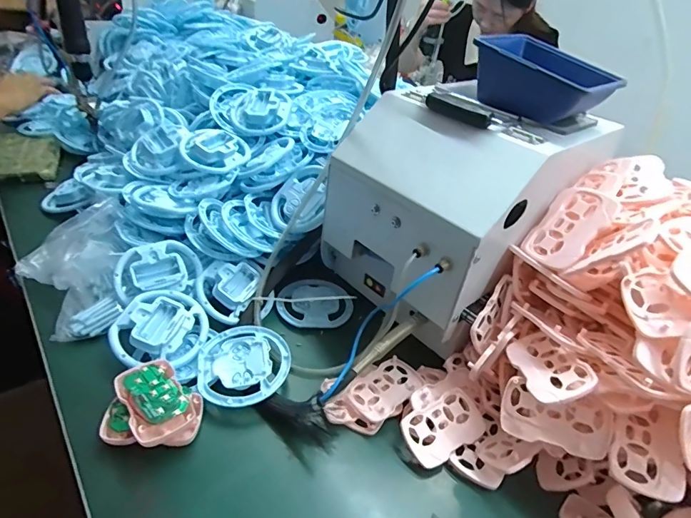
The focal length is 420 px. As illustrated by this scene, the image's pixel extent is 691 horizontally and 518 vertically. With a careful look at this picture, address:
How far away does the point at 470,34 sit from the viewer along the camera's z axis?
3.847 ft

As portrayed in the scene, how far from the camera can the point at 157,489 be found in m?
0.379

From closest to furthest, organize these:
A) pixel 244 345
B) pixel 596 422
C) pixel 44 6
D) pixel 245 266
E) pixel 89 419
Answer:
1. pixel 596 422
2. pixel 89 419
3. pixel 244 345
4. pixel 245 266
5. pixel 44 6

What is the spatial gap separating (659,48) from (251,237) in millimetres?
1939

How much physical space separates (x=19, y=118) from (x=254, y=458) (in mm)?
899

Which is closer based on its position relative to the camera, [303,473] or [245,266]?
[303,473]

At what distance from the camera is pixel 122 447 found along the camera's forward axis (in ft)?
1.302

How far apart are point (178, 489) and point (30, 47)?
1.305 m

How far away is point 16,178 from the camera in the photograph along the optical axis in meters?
0.748

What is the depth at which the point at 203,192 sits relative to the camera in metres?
0.601

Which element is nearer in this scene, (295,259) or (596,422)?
(596,422)

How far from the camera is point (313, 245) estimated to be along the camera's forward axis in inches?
23.76

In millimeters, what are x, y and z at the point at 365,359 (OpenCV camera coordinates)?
(21, 107, 442)

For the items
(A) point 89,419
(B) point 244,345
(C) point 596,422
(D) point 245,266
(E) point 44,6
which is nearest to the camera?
(C) point 596,422

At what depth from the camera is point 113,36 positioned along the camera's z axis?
1.141 metres

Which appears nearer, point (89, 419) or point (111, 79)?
point (89, 419)

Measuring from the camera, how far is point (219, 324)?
0.520 m

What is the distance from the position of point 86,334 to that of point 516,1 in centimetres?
122.0

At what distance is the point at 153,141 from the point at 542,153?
56.6cm

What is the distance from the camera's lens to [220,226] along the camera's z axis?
57.9cm

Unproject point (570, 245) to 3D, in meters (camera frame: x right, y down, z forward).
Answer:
(0.219, -0.014, 0.408)

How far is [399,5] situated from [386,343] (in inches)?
13.90

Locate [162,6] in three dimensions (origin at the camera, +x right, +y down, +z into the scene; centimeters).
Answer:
(-51.3, -70.8, 117.1)
